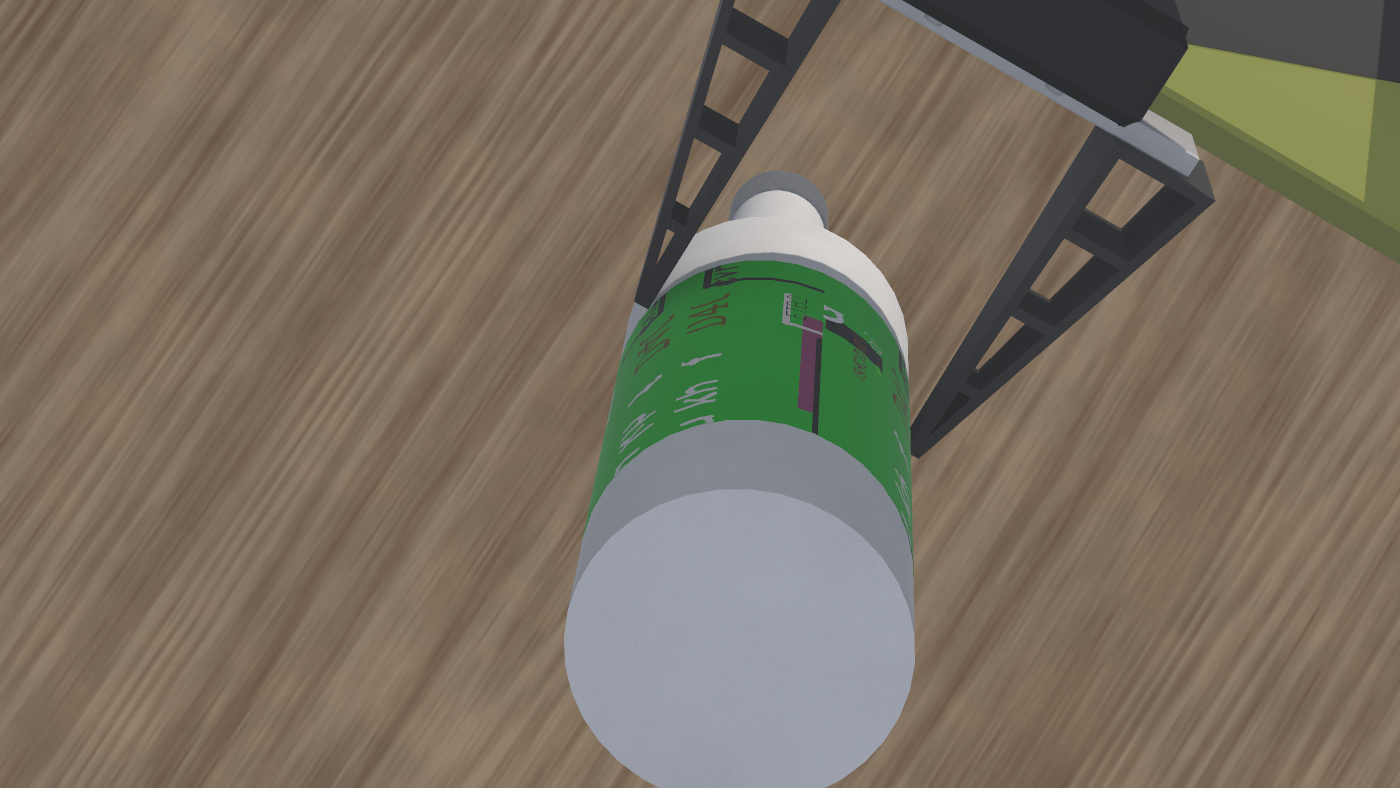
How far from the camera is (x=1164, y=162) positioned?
0.81m

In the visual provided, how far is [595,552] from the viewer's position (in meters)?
0.70

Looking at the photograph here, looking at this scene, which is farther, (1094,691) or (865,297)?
(1094,691)

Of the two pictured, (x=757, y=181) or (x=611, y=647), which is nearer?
(x=611, y=647)

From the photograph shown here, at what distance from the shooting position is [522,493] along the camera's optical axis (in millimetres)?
1730

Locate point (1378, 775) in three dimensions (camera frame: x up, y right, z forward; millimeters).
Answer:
(-197, 351, 1693)

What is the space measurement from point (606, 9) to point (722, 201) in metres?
0.13

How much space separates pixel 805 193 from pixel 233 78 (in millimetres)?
874

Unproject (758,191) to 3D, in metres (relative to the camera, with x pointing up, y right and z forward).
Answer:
(0.060, 0.017, 0.967)

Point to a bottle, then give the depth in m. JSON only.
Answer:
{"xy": [752, 512], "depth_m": 0.695}

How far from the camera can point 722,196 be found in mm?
1771

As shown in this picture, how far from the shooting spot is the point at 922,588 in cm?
171.7

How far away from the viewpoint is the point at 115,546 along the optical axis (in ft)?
5.65

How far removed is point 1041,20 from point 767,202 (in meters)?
0.19

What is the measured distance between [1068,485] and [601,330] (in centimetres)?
26.2

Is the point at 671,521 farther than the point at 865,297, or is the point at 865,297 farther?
the point at 865,297

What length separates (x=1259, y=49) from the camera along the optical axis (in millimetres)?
1090

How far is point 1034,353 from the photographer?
829 millimetres
